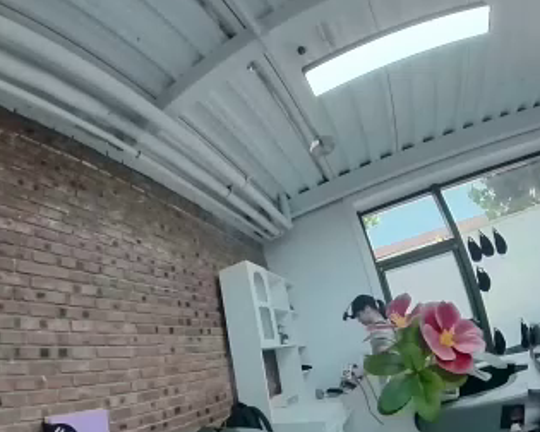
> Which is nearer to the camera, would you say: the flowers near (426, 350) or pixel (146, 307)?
the flowers near (426, 350)
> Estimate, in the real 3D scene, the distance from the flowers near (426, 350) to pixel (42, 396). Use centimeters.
115.5 cm
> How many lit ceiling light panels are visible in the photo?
There is one lit ceiling light panel.
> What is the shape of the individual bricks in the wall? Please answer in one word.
Rectangular
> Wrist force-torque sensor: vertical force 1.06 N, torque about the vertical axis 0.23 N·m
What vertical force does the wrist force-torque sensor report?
1.06 N
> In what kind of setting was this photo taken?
An indoor room or workspace
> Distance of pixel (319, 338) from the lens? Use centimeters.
243.7 cm
